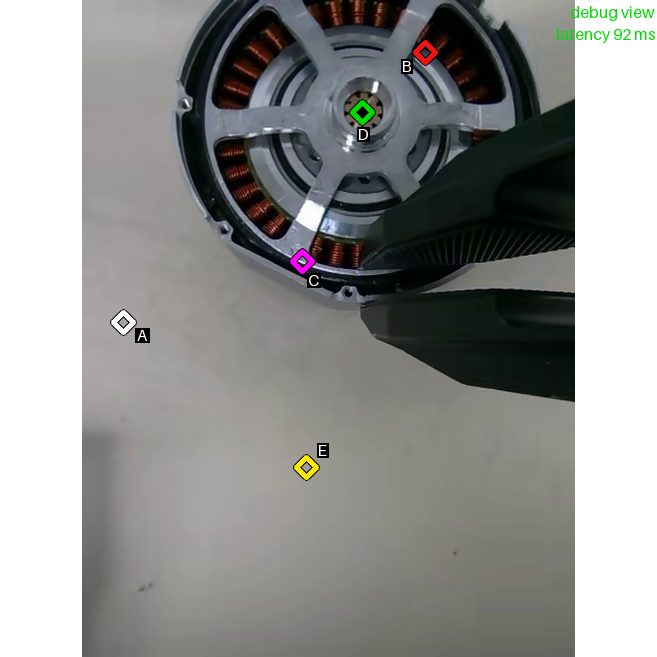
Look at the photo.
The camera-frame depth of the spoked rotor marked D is 9.8 cm.
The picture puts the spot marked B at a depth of 10.2 cm.
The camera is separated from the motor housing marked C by 10.0 cm.
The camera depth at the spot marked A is 12.8 cm.
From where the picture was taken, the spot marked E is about 11.9 cm away.
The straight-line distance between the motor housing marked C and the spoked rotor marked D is 3.9 cm.
